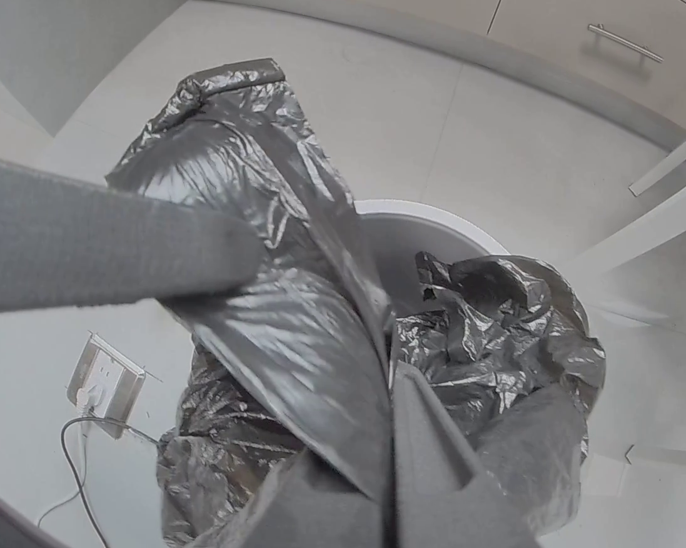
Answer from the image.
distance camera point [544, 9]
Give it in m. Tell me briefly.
From where the picture was taken, point [544, 9] is about 0.349 m away.
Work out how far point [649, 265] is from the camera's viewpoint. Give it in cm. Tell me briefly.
Measured from the camera, point [649, 265] is 45.4 cm away.
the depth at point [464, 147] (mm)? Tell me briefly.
The depth of point [464, 147] is 520 mm.
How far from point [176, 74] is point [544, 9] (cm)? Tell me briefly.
The distance from point [544, 9] to point [176, 74] is 74.6 cm.
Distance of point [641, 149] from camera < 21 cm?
no
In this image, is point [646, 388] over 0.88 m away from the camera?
no
